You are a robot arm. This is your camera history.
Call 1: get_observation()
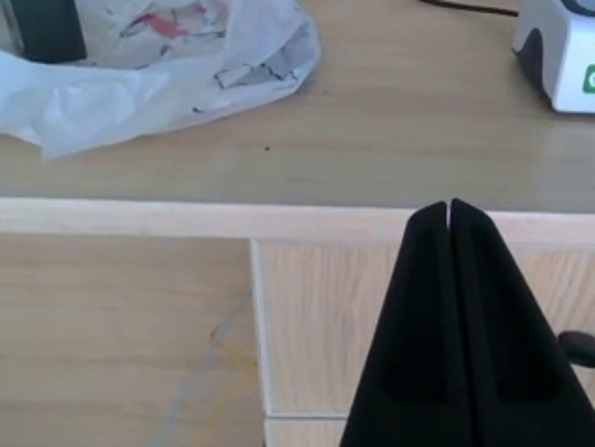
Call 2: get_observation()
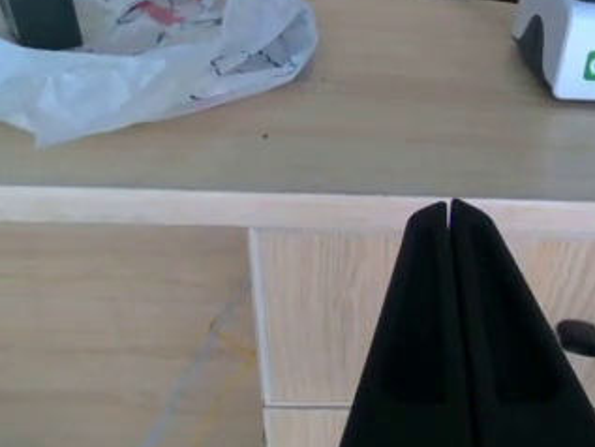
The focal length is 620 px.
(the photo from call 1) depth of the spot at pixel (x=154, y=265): 85 centimetres
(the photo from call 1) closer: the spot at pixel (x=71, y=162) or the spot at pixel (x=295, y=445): the spot at pixel (x=71, y=162)
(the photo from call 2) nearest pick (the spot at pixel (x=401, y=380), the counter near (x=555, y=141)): the spot at pixel (x=401, y=380)
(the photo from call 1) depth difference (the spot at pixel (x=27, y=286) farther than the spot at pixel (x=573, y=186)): 60 centimetres
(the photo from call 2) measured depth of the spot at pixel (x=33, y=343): 97 centimetres
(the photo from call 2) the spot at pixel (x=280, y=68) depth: 35 centimetres
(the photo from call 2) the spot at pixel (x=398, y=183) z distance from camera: 29 centimetres
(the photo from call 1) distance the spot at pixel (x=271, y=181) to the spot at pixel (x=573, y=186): 15 centimetres
